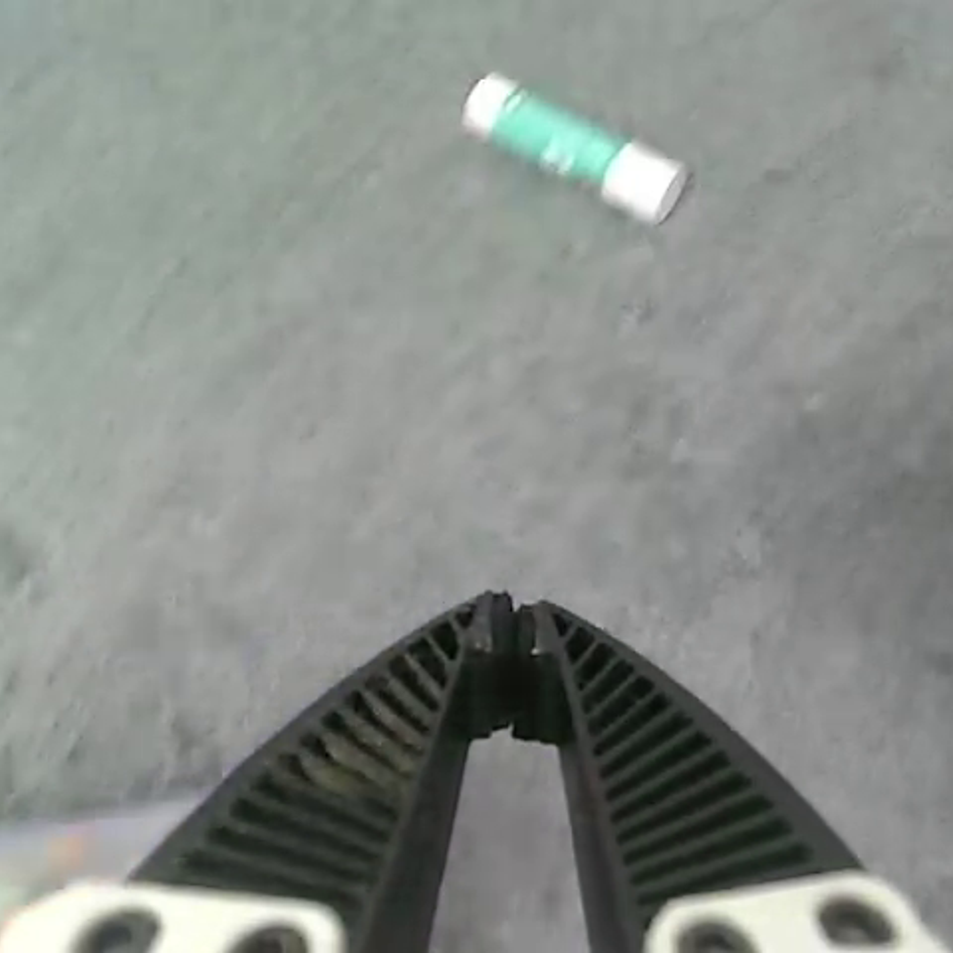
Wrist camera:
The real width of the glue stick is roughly 2.2cm.
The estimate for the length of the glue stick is 8.9cm.
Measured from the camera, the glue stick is 32.2cm away.
